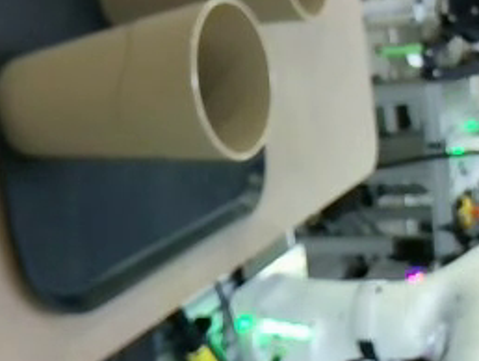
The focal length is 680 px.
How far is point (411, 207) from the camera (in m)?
2.712
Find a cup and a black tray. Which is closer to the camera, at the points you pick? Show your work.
Cup: at (164, 86), depth ~ 32.4 cm
Black tray: at (93, 222), depth ~ 48.4 cm
Depths: 32.4 < 48.4
Closer: cup
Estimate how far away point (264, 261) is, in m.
1.028
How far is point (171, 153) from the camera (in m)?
0.357
